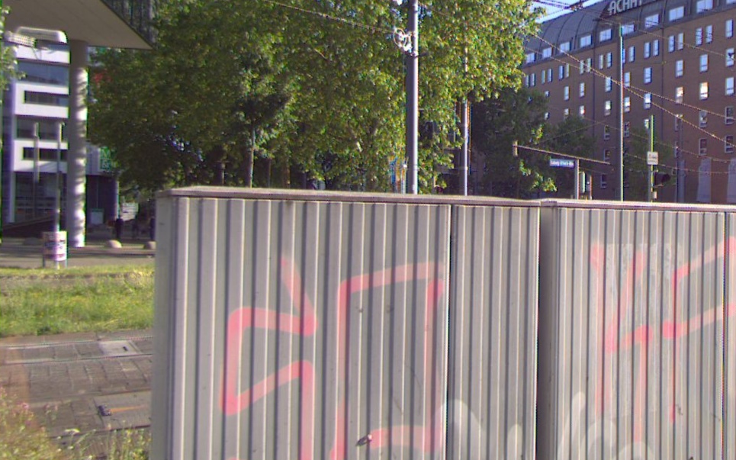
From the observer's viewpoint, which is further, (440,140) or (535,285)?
(440,140)

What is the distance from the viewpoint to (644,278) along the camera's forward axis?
2.60m

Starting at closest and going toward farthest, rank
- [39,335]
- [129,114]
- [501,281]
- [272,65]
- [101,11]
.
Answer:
[501,281]
[39,335]
[272,65]
[101,11]
[129,114]

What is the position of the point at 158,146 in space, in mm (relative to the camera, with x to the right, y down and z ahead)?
(-14300, -5741, 56486)

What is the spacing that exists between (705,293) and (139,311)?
1112 centimetres

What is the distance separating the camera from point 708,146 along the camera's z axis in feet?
231

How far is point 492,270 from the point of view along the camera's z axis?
7.87 feet

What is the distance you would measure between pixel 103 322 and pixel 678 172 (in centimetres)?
6619

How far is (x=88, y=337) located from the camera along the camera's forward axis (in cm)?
1079

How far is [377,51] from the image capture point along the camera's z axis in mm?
31719

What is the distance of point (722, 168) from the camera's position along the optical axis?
68.8 meters

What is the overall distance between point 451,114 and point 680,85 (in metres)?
49.0

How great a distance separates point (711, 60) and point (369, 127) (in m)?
50.5

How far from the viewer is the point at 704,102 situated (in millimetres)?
70909

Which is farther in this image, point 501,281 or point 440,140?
point 440,140

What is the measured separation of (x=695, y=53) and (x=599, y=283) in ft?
259

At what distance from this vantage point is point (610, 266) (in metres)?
2.56

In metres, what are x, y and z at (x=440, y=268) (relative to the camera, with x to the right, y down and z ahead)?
(0.23, 0.12, 2.34)

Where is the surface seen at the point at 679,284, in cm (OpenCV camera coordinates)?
(116, 20, 266)

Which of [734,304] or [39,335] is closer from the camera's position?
[734,304]

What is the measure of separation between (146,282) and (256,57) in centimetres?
1210

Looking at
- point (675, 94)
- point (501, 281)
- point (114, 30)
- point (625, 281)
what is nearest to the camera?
point (501, 281)

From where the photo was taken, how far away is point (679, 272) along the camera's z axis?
268cm
